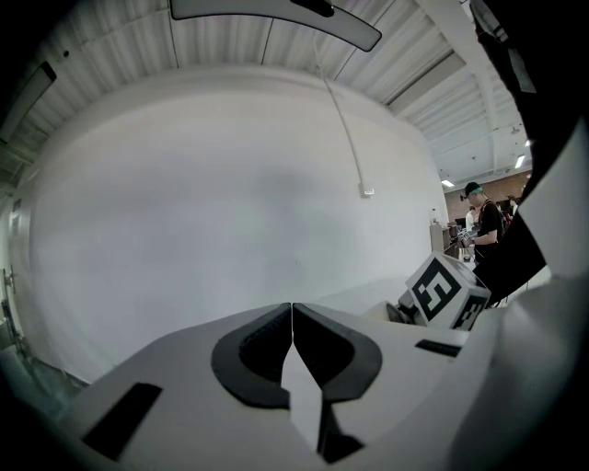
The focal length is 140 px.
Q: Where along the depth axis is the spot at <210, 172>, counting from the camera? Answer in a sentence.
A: The camera sees the spot at <210, 172> at a depth of 0.506 m.
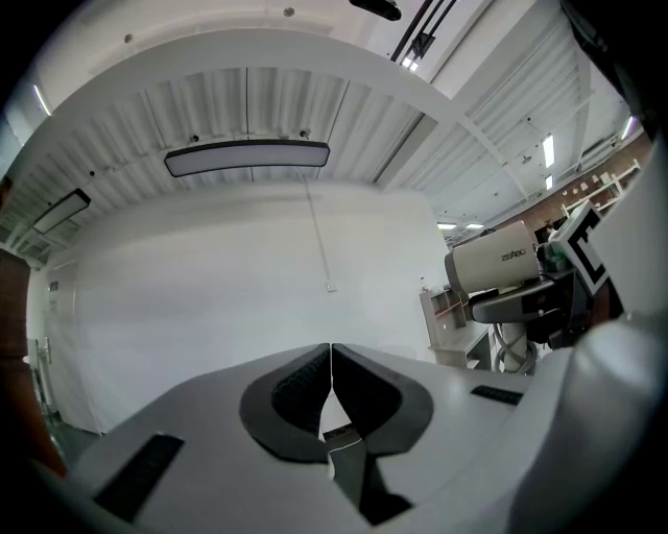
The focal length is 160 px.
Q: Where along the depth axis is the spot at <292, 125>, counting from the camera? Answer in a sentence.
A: The camera sees the spot at <292, 125> at a depth of 0.964 m.
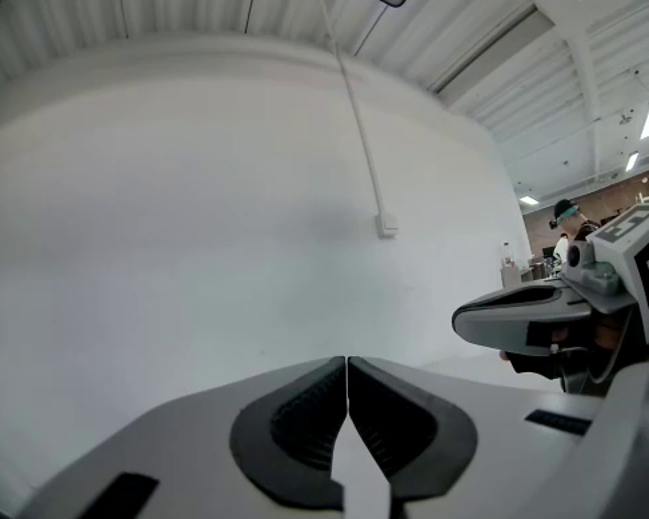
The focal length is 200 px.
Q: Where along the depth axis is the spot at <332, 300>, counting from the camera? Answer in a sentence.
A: The camera sees the spot at <332, 300> at a depth of 0.584 m.
